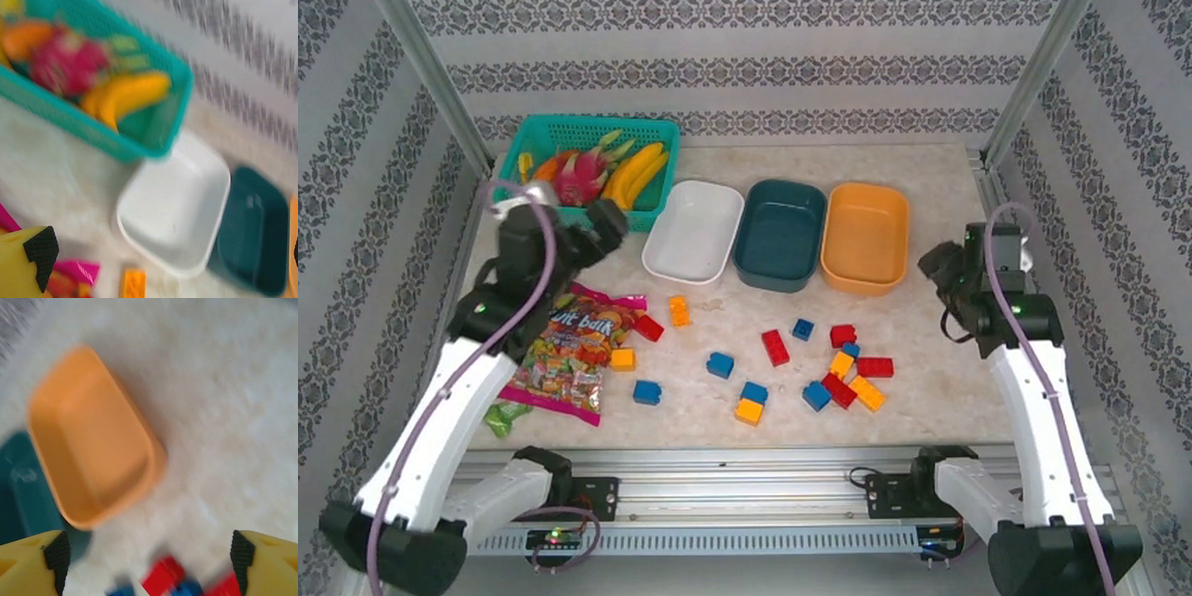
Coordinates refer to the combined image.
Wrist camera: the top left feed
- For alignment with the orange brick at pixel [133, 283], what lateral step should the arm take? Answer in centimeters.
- 6.0 cm left.
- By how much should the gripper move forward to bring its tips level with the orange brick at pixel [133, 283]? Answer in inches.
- 6.1 in.
